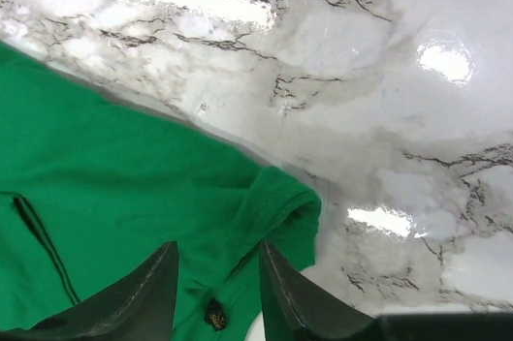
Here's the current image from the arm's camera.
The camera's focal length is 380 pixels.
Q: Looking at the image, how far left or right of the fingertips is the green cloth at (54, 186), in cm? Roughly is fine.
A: left 9 cm
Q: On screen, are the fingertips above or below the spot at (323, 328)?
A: above
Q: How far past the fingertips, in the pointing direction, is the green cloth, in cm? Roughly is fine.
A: approximately 6 cm
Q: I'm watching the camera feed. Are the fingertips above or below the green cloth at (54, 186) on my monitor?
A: below
